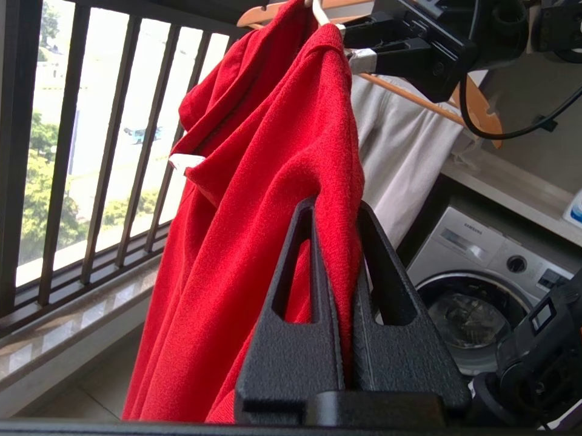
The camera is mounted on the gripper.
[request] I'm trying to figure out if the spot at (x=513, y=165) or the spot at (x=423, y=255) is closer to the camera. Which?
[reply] Closer: the spot at (x=423, y=255)
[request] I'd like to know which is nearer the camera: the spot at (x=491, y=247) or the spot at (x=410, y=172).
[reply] The spot at (x=410, y=172) is nearer the lens.
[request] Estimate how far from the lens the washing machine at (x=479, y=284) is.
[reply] Somewhere near 1.42 metres.
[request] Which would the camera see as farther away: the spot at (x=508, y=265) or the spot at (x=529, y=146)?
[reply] The spot at (x=529, y=146) is deeper.
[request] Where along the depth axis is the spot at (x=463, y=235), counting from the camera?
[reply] Somewhere near 1.40 metres.
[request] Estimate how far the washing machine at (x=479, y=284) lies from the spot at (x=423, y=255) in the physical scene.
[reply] 0.22 metres or so.
